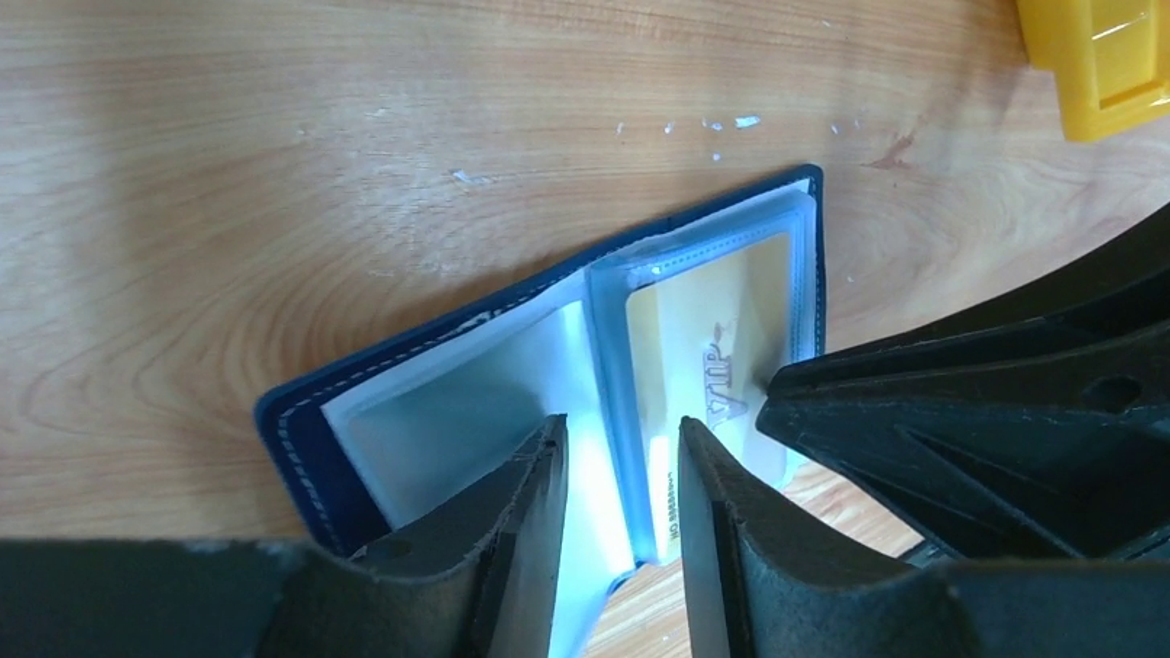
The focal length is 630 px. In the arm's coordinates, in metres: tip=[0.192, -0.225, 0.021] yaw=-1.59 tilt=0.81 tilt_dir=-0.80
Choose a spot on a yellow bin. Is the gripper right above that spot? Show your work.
Yellow bin: pixel (1134, 54)
Where the gripper would land: (593, 410)
Gap right in the picture: about 0.184 m
Gap up in the picture: about 0.093 m
Picture right, in the arm's axes = (cos(yaw), sin(yaw)) = (cos(-1.59), sin(-1.59)) = (-0.019, -1.000)
Picture up, in the arm's axes = (-sin(yaw), cos(yaw)) = (1.000, -0.019)
Move = gap right * picture right + gap up * picture up = 0.184 * (-0.019, -1.000) + 0.093 * (1.000, -0.019) = (0.090, -0.186) m
Target = tip + move = (0.192, -0.225) + (0.090, -0.186) = (0.282, -0.411) m
Distance to move = sqrt(0.090^2 + (-0.186)^2) = 0.207 m
Lined up (within 0.02 m)? 0.207 >= 0.02, so no
